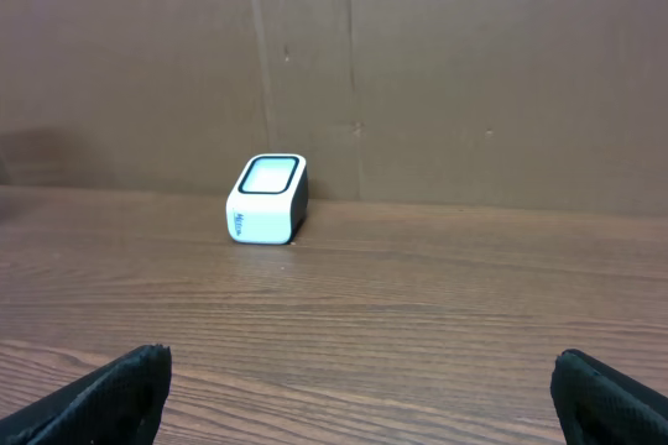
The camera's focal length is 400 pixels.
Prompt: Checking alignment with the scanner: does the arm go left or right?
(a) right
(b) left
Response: b

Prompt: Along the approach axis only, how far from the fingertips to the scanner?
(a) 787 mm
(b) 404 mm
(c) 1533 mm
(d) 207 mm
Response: b

